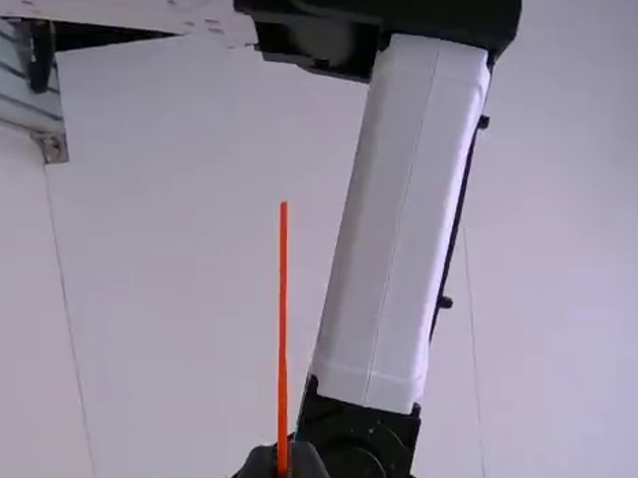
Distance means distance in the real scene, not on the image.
What distance is there between pixel x=260, y=62 and pixel x=227, y=92?
Answer: 0.063 metres.
pixel x=129, y=221 or pixel x=387, y=27 nearer to camera
Answer: Pixel x=387, y=27.
I'd like the distance from the camera to pixel x=604, y=280.
Answer: 0.798 metres.
How far apart, point to point, are pixel x=216, y=149 and pixel x=504, y=335?
Answer: 0.503 metres.
Does pixel x=216, y=149 sit beyond the 1 metre mark from the camera?
Answer: No.
How far from the camera would you say pixel x=227, y=92 is?
Answer: 0.778 metres.
